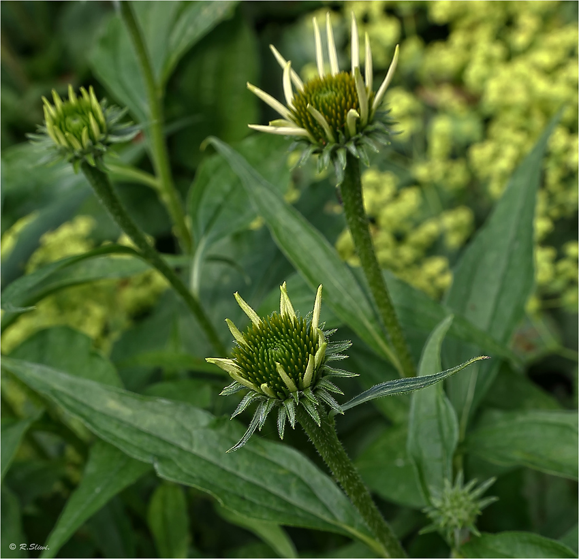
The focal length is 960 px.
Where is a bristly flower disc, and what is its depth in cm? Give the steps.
Pixel: (283, 364)
Endpoints: (240, 447), (284, 282)
Size in the image = √((284 - 240)² + (447 - 282)²) = 171 px
True size ≈ 4.3 cm
Depth = focal length × true size / size in the image = 960 × 4.3 / 171 = 24.1 cm
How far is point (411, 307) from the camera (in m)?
0.327
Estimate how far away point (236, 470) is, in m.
0.294
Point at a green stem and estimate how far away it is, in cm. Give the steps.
Pixel: (372, 263)
Endpoints: (348, 153), (407, 376)
Size in the image = √((407 - 348)² + (376 - 153)²) = 231 px
True size ≈ 7.2 cm
Depth = focal length × true size / size in the image = 960 × 7.2 / 231 = 29.9 cm
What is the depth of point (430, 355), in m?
0.293
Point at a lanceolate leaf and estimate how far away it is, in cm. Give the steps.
Pixel: (496, 276)
Endpoints: (461, 428), (554, 118)
Size in the image = √((554 - 461)² + (428 - 118)²) = 324 px
True size ≈ 12.0 cm
Depth = focal length × true size / size in the image = 960 × 12.0 / 324 = 35.6 cm
